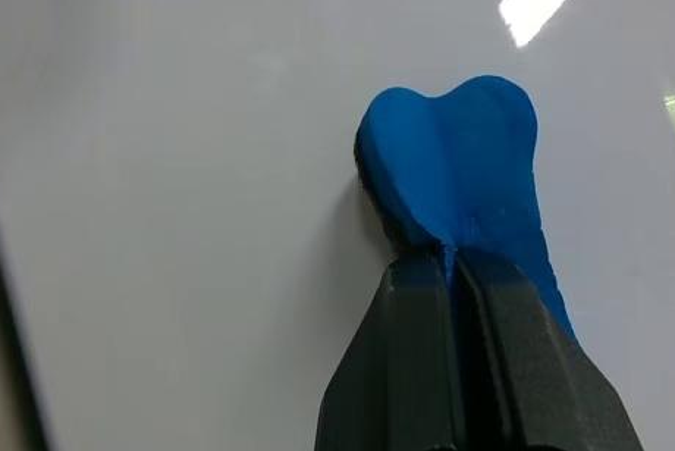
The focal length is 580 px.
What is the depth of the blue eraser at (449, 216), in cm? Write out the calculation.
Actual size ≈ 2.8 cm
Endpoints: (386, 228), (536, 202)
Size in the image = sqrt((536 - 386)^2 + (228 - 202)^2) = 152 px
Distance from the camera = focal length * actual size / size in the image = 580 * 2.8 / 152 = 10.7 cm
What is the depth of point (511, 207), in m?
0.106
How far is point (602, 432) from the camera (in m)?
0.061
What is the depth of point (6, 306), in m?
0.121
